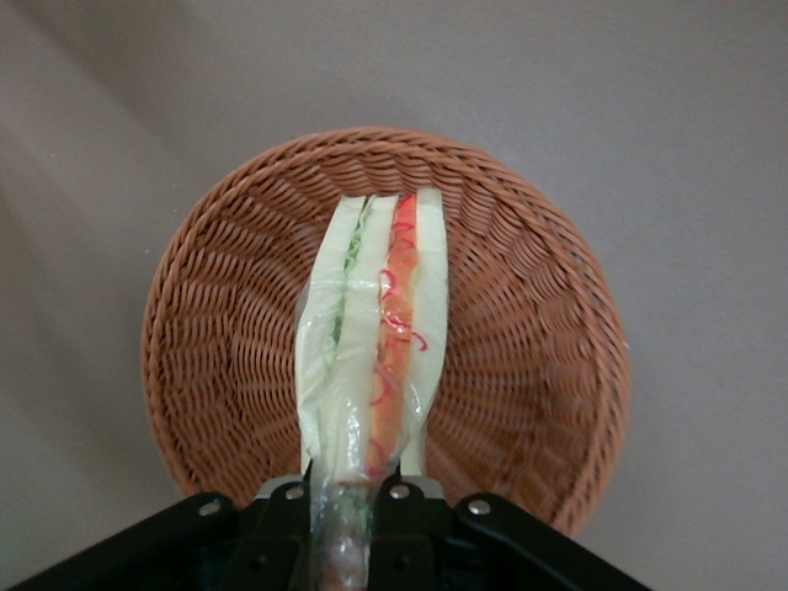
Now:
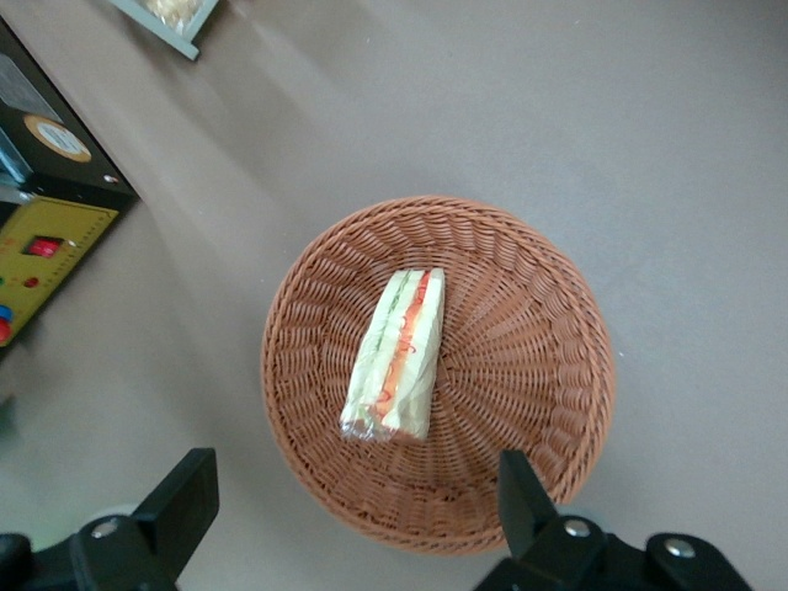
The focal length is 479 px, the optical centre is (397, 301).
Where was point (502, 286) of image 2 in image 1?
[472, 256]
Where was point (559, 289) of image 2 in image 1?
[554, 262]
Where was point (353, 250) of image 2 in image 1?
[265, 208]
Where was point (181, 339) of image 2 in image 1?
[43, 330]
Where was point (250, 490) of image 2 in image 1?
hidden
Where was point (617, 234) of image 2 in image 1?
[625, 184]
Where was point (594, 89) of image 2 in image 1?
out of view
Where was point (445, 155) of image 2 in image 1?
[392, 74]
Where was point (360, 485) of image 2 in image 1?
hidden
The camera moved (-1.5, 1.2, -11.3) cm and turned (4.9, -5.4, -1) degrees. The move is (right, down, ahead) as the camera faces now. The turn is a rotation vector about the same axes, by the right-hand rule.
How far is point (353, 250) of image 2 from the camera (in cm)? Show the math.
Match in image 1: (265, 208)
Lens distortion: small
Corrected for the turn = (265, 208) rotated by (-4.9, 5.4, 1) degrees = (315, 250)
Shift in x = 315 − 353 = -38 px
Pixels from centre = 315 − 397 = -82 px
Depth = (focal length × move right − pixels from centre × move ahead) ÷ shift = (479 × (-1.5) − (-82) × (-11.3)) ÷ (-38) = (-718.5 − 926.6) ÷ (-38) = -1645.1 ÷ (-38) = 43.3 cm
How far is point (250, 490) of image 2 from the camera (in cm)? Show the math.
Match in image 1: hidden, so can't triangulate
Estimated depth ≈ 49.8 cm
